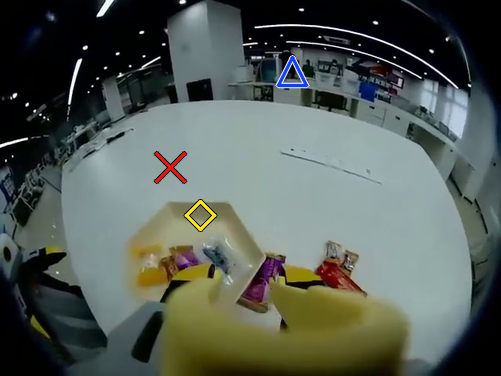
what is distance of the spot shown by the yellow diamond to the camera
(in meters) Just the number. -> 0.275
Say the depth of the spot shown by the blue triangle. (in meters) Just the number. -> 3.141
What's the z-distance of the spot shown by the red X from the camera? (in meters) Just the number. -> 0.428
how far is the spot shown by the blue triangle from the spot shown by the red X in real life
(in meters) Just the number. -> 4.160
